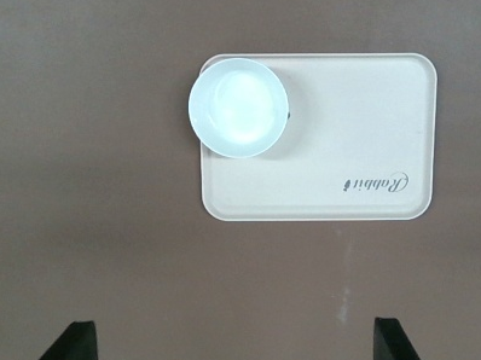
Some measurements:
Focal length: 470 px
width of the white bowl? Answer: The white bowl: about 12.0 cm.
